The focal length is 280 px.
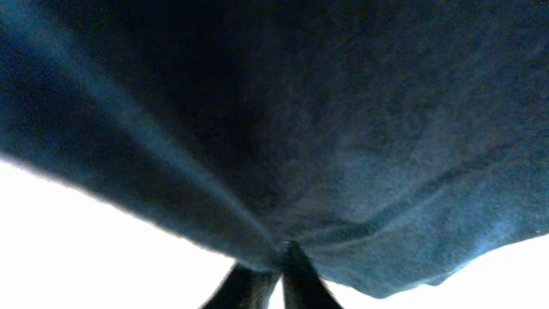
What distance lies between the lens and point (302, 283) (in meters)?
0.063

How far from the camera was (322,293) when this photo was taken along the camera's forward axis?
5.9 centimetres

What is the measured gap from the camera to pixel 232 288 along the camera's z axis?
0.200 ft
